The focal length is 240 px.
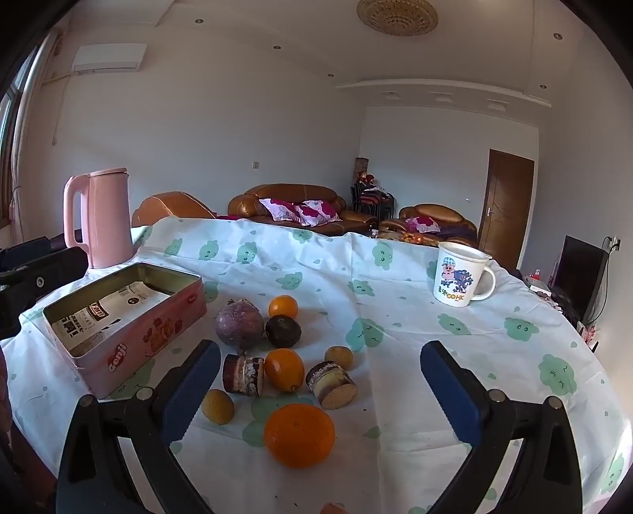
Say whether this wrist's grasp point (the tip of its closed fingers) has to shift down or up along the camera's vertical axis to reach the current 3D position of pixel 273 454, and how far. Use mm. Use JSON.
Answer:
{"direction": "down", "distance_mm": 77}

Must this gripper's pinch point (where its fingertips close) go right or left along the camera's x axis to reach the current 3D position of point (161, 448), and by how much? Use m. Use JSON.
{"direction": "left", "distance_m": 0.041}

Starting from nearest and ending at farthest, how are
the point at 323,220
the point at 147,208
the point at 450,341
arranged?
the point at 450,341 < the point at 147,208 < the point at 323,220

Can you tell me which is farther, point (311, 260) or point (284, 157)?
point (284, 157)

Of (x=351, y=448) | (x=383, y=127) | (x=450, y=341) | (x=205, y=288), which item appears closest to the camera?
(x=351, y=448)

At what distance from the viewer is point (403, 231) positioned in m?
3.33

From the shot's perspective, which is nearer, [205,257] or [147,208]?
[205,257]

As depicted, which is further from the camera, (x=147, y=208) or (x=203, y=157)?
(x=203, y=157)

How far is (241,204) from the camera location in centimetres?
260.3

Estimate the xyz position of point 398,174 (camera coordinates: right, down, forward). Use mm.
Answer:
(1495, -1838, 4148)

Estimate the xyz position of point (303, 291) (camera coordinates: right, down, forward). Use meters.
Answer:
(-0.026, 0.031, 0.386)

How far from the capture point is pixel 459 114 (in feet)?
10.32

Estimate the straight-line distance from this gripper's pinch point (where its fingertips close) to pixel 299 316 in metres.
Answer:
0.19

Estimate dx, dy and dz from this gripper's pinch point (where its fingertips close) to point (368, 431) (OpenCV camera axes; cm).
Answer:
(3.7, 8.7, 2.7)

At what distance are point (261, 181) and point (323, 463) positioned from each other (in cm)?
326.6

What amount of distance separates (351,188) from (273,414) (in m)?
4.64

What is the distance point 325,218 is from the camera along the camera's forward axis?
3091 millimetres

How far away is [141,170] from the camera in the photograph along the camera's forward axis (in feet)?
5.78

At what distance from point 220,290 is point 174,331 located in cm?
12.5

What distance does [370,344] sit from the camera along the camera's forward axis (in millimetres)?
261

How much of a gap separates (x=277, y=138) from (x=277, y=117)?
31.2 centimetres

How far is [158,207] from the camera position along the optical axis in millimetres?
1265

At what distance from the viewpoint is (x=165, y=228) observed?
51.1cm

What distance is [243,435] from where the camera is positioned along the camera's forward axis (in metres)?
0.14

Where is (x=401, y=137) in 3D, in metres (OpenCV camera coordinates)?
(1.556, -2.564, 3.927)

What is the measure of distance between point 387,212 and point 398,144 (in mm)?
1393

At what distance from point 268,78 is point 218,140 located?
47.12 inches
